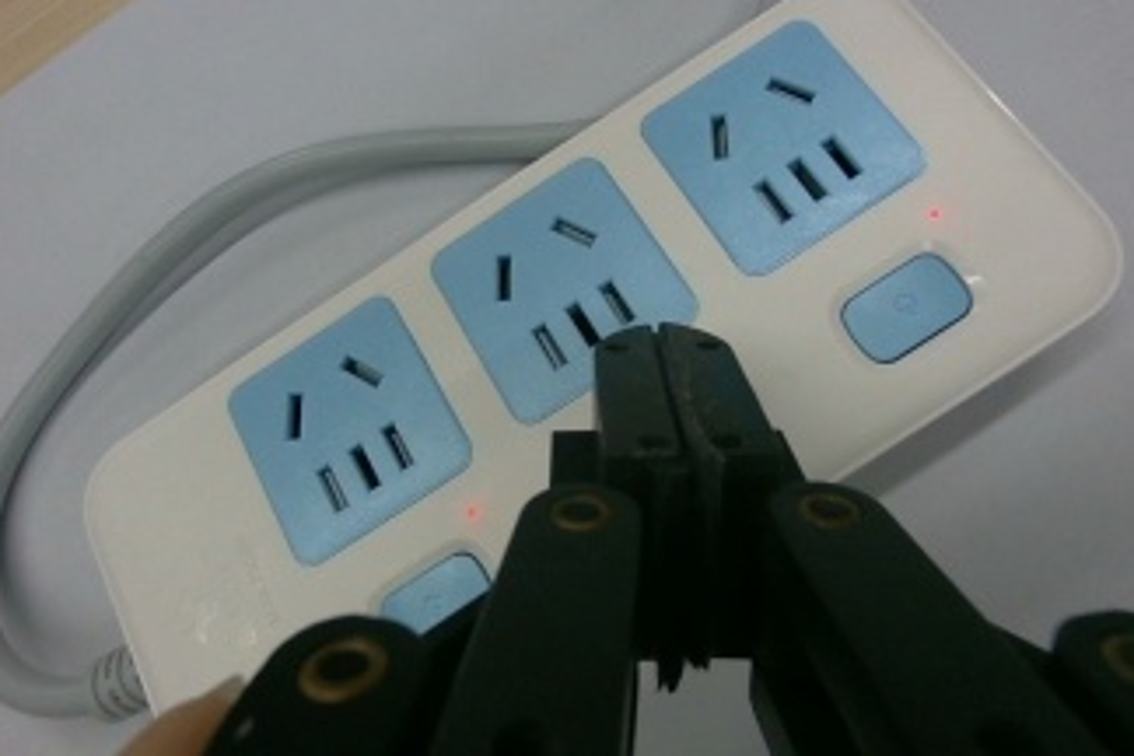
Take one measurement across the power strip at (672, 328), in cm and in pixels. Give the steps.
True span ~ 16.4 cm
Edge pixels: (142, 668), (1009, 113)
Apparent span = sqrt((1009 - 142)**2 + (668 - 113)**2) = 1029 px
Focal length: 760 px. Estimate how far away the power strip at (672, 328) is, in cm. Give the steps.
Depth = focal length * true span / apparent span = 760 * 16.4 / 1029 = 12.1 cm
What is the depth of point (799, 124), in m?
0.123
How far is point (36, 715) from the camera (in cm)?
14.0
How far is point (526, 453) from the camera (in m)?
0.118
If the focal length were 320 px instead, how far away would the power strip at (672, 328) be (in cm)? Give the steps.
Depth = focal length * true span / apparent span = 320 * 16.4 / 1029 = 5.1 cm
